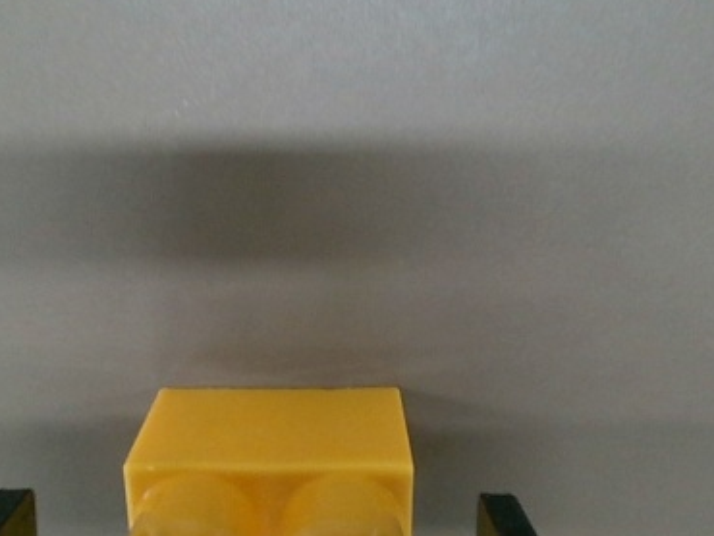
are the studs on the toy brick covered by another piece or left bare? the studs are bare, with nothing attached to them.
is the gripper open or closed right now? it's open, with a wide gap between the two dark fingertips.
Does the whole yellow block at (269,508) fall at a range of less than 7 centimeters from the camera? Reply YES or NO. NO
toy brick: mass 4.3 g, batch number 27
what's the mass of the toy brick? the toy brick's mass is 4.3 g.
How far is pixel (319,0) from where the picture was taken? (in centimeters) 16 centimeters
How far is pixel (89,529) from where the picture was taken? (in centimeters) 20 centimeters
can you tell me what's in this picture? a yellow toy brick with rounded studs sits on a plain grey surface between two dark gripper tips, with soft shadows across the background.
